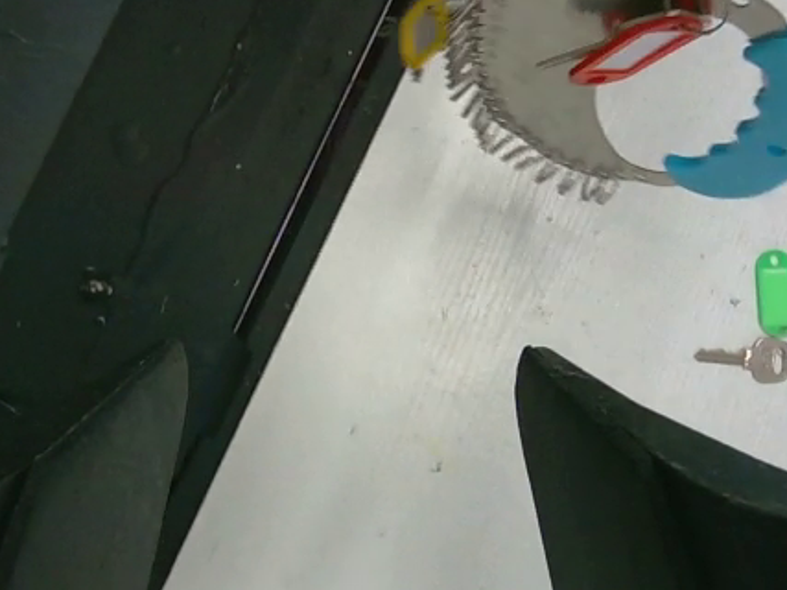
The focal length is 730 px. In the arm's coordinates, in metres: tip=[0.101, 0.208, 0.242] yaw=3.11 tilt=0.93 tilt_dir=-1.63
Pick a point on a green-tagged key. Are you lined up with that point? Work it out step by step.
Green-tagged key: at (776, 279)
Spot straight below the gripper: (338, 333)
Offset right in the image ≈ 0.245 m
Offset up in the image ≈ 0.031 m
Image right, in the arm's axes = (cos(yaw), sin(yaw)) = (cos(3.11), sin(3.11)) = (-1.000, 0.032)
Image up, in the arm's axes = (-sin(yaw), cos(yaw)) = (-0.032, -1.000)
Move = offset right × image right + offset up × image up = 0.245 × (-1.000, 0.032) + 0.031 × (-0.032, -1.000) = (-0.246, -0.023) m
New position = tip + move = (0.101, 0.208) + (-0.246, -0.023) = (-0.145, 0.185) m
Distance to move = √((-0.246)² + (-0.023)²) = 0.247 m
Lined up (within 0.02 m)? 0.247 ≥ 0.02, so no
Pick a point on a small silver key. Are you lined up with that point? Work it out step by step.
Small silver key: at (767, 358)
Spot straight below the gripper: (338, 333)
Offset right in the image ≈ 0.239 m
Offset up in the image ≈ -0.013 m
Image right, in the arm's axes = (cos(yaw), sin(yaw)) = (cos(3.11), sin(3.11)) = (-1.000, 0.032)
Image up, in the arm's axes = (-sin(yaw), cos(yaw)) = (-0.032, -1.000)
Move = offset right × image right + offset up × image up = 0.239 × (-1.000, 0.032) + (-0.013) × (-0.032, -1.000) = (-0.239, 0.021) m
New position = tip + move = (0.101, 0.208) + (-0.239, 0.021) = (-0.138, 0.229) m
Distance to move = √((-0.239)² + 0.021²) = 0.240 m
Lined up (within 0.02 m)? 0.240 ≥ 0.02, so no
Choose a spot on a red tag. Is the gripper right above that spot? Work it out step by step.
Red tag: at (640, 43)
Spot straight below the gripper: (338, 333)
Offset right in the image ≈ 0.080 m
Offset up in the image ≈ 0.085 m
Image right, in the arm's axes = (cos(yaw), sin(yaw)) = (cos(3.11), sin(3.11)) = (-1.000, 0.032)
Image up, in the arm's axes = (-sin(yaw), cos(yaw)) = (-0.032, -1.000)
Move = offset right × image right + offset up × image up = 0.080 × (-1.000, 0.032) + 0.085 × (-0.032, -1.000) = (-0.083, -0.082) m
New position = tip + move = (0.101, 0.208) + (-0.083, -0.082) = (0.018, 0.126) m
Distance to move = √((-0.083)² + (-0.082)²) = 0.117 m
Lined up (within 0.02 m)? 0.117 ≥ 0.02, so no
